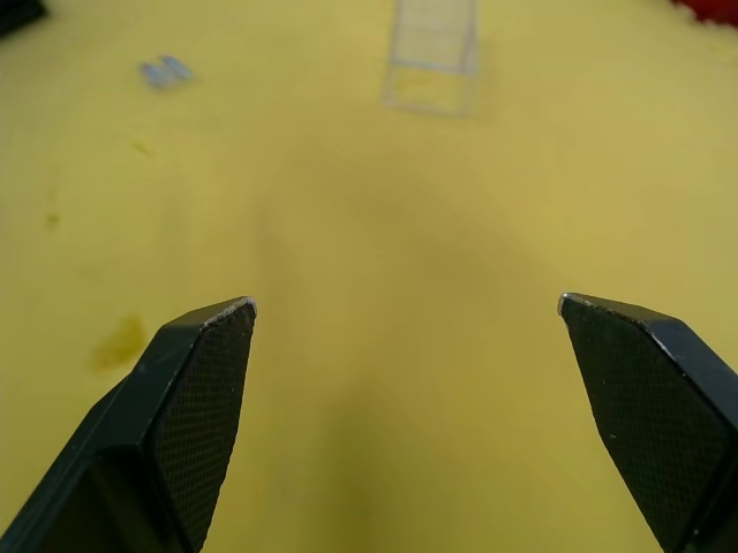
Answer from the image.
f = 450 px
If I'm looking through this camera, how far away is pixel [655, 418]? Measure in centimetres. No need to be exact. 7 centimetres.
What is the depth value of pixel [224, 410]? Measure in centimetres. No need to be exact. 8 centimetres.
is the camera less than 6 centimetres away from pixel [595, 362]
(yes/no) No.
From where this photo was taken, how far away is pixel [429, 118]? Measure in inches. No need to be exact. 8 inches.
